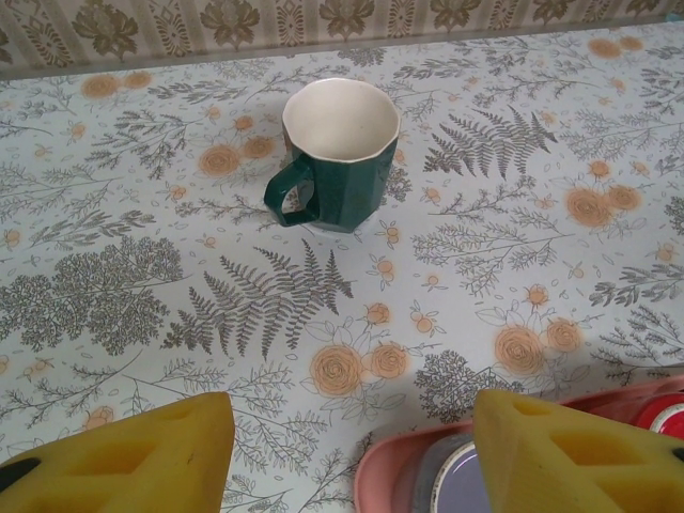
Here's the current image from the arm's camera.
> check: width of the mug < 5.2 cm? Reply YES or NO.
NO.
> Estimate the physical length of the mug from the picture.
11.7 cm.
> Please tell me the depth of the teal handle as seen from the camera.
28.6 cm.
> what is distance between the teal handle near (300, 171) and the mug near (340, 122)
7.2 cm.
